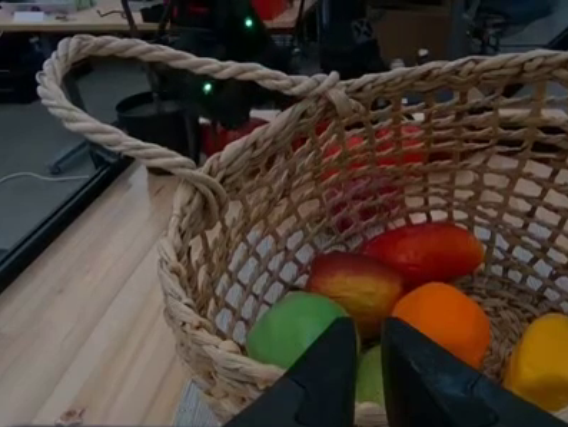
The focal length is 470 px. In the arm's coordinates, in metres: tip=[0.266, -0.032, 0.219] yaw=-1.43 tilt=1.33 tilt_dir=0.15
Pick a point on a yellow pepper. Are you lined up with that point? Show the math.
Yellow pepper: at (561, 360)
Where the gripper would land, going straight down: below the picture
Error right in the picture: about 0.129 m
Error up in the picture: about 0.129 m
Picture right, in the arm's axes = (cos(yaw), sin(yaw)) = (cos(-1.43), sin(-1.43)) = (0.140, -0.990)
Picture up, in the arm's axes = (-sin(yaw), cos(yaw)) = (0.990, 0.140)
Move = error right * picture right + error up * picture up = 0.129 * (0.140, -0.990) + 0.129 * (0.990, 0.140) = (0.146, -0.110) m
Target = tip + move = (0.266, -0.032) + (0.146, -0.110) = (0.412, -0.142) m
Length of the move = sqrt(0.146^2 + (-0.110)^2) = 0.183 m
Lined up (within 0.02 m)? 0.183 >= 0.02, so no
